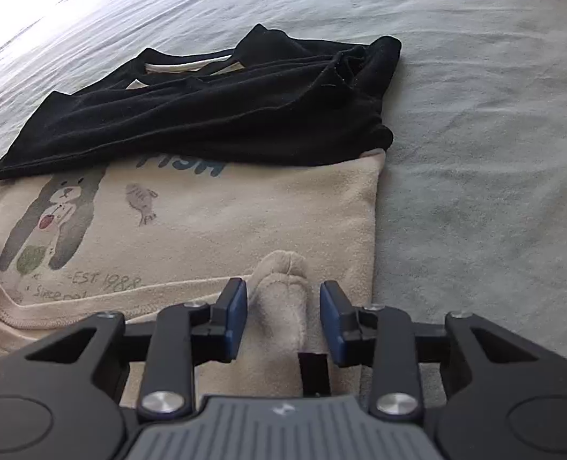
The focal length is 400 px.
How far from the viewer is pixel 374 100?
9.52 inches

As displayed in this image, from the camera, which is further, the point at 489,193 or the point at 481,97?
the point at 481,97

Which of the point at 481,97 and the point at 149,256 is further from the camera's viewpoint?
the point at 481,97

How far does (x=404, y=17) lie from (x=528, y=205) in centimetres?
25.4

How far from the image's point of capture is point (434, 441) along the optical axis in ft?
0.167

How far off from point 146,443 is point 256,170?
0.201 metres

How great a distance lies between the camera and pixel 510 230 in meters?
0.171

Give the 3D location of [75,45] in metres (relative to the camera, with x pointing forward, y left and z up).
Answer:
(0.618, 0.394, 0.339)

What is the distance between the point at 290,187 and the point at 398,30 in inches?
8.55

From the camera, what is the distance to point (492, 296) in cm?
15.2

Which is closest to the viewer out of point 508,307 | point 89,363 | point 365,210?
point 89,363

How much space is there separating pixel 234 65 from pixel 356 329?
0.305 metres

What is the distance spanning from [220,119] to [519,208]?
0.195 m

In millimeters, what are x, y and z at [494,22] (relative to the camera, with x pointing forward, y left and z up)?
(296, -198, 188)

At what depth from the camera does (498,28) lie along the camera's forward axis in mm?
287

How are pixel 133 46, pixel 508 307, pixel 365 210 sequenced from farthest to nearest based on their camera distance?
pixel 133 46 > pixel 365 210 > pixel 508 307

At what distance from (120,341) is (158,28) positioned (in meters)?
0.560

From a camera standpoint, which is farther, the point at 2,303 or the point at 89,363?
the point at 2,303

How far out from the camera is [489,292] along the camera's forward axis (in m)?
0.154

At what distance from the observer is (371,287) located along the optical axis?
6.41 inches

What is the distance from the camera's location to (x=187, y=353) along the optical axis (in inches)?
3.01

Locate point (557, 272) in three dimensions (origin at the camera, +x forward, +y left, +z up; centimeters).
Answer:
(14.9, -12.3, -2.2)

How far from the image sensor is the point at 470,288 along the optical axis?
15.8cm
